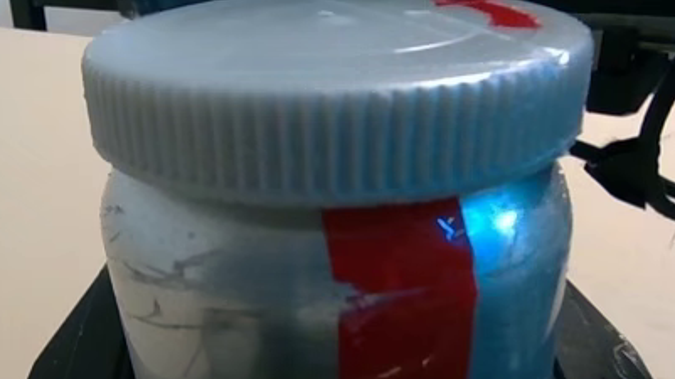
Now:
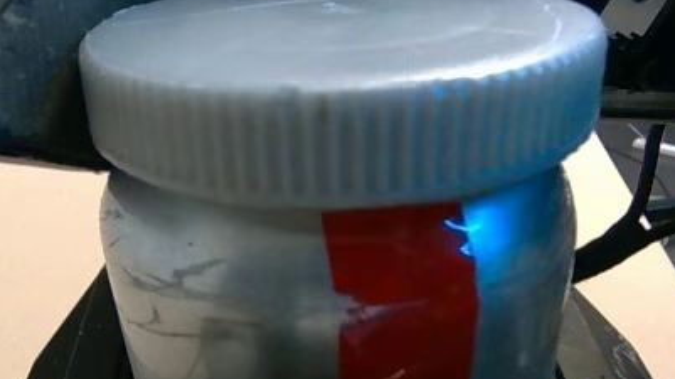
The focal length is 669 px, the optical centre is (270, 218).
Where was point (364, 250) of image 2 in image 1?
moved
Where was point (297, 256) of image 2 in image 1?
moved
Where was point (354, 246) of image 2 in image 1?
moved
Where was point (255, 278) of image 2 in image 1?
moved
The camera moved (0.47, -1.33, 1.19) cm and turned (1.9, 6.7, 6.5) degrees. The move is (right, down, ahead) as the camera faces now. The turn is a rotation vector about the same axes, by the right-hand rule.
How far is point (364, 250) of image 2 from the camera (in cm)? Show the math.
In image 1: it moved, so can't triangulate
Depth by eye ≈ 6.4 cm
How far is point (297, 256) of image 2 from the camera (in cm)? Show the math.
In image 1: it moved, so can't triangulate
Depth by eye ≈ 6.4 cm
